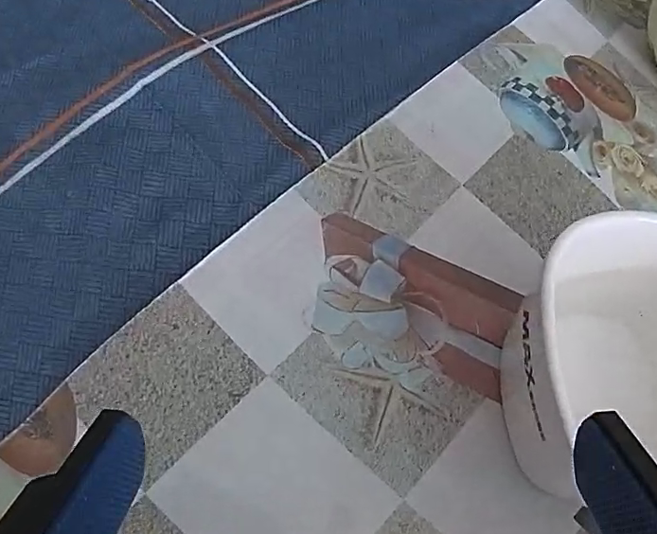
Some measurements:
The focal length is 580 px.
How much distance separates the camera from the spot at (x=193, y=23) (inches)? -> 10.5 in
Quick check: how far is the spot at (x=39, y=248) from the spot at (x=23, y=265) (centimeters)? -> 0.9 cm
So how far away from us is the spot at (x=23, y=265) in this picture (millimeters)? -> 203 mm
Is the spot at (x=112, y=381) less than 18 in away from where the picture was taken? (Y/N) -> Y
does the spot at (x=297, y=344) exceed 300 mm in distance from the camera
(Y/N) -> N
